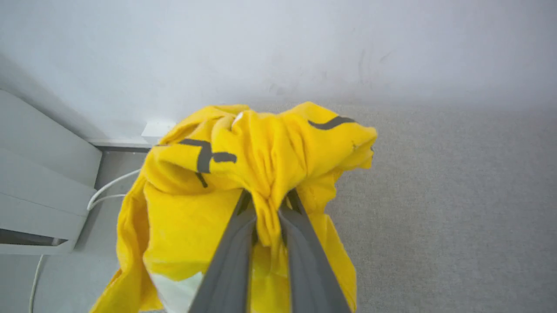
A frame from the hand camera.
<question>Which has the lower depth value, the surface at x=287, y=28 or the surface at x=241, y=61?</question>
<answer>The surface at x=287, y=28.</answer>
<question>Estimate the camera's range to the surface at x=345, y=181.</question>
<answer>9.8 inches.</answer>
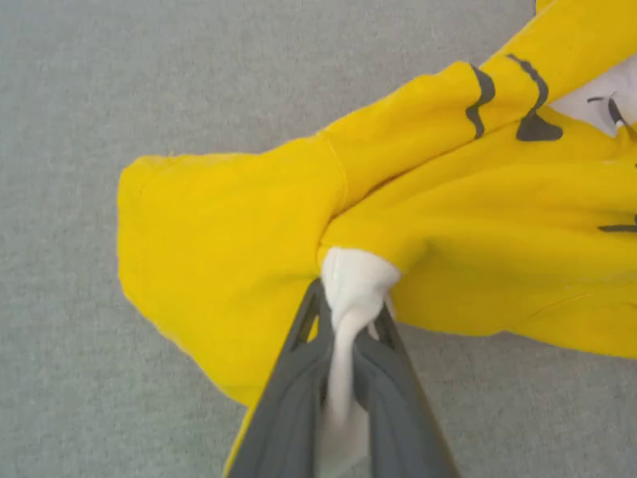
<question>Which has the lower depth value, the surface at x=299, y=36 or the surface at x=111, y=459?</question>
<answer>The surface at x=111, y=459.</answer>
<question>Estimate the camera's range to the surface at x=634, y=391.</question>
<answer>6.8 inches.</answer>
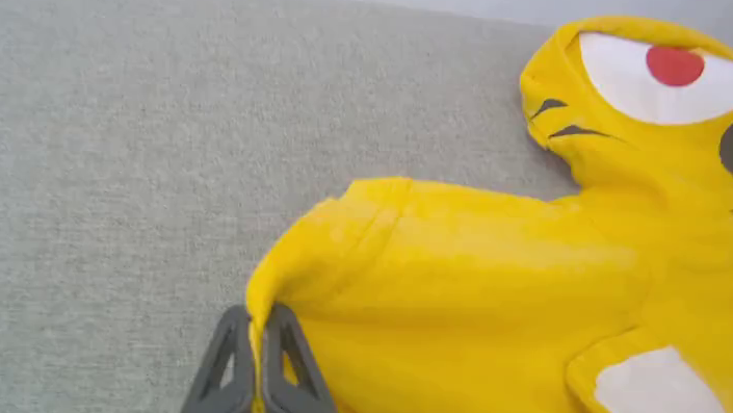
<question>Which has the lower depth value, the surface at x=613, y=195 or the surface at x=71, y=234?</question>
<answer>The surface at x=71, y=234.</answer>
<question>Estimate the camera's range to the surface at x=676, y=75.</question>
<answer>9.8 inches.</answer>
